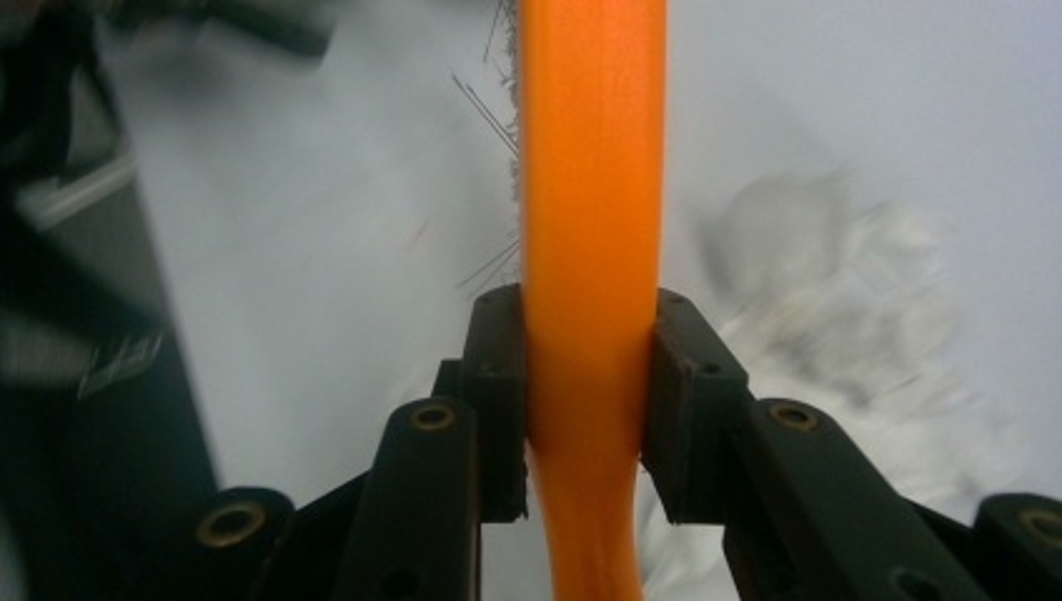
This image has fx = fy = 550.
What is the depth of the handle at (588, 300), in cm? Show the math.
Physical size ≈ 2.1 cm
Edges: (522, 300), (654, 300)
Size in the image = 654 − 522 = 132 px
Depth = focal length × physical size ÷ size in the image = 550 × 2.1 ÷ 132 = 8.8 cm
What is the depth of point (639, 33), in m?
0.08
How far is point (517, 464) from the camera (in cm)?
7.7
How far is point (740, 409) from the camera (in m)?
0.07
